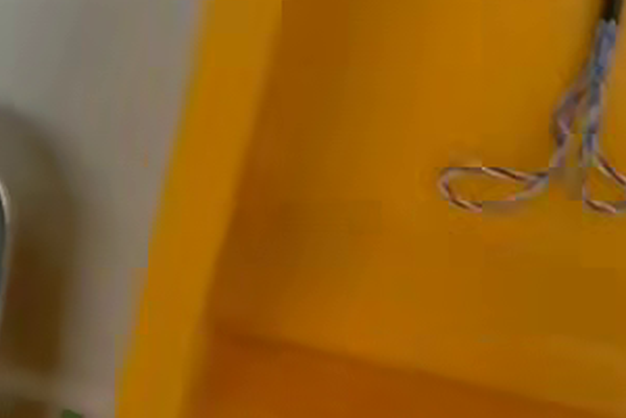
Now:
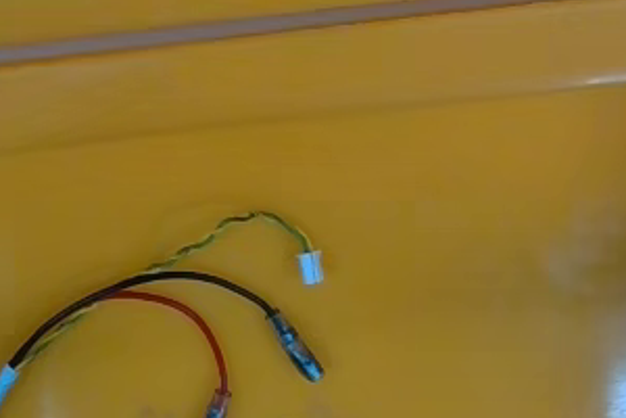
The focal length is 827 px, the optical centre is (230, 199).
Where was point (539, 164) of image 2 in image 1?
out of view
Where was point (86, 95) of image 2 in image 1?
out of view
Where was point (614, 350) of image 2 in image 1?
out of view
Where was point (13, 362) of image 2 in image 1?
out of view
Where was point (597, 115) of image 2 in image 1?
out of view
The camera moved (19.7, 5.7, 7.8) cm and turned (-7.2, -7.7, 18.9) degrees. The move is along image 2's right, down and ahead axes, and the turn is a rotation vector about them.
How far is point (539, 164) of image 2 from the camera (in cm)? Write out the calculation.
In image 1: out of view, so can't triangulate
Estimated depth ~ 20.7 cm
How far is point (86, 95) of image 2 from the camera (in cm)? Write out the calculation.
In image 1: out of view, so can't triangulate
Estimated depth ~ 13.5 cm
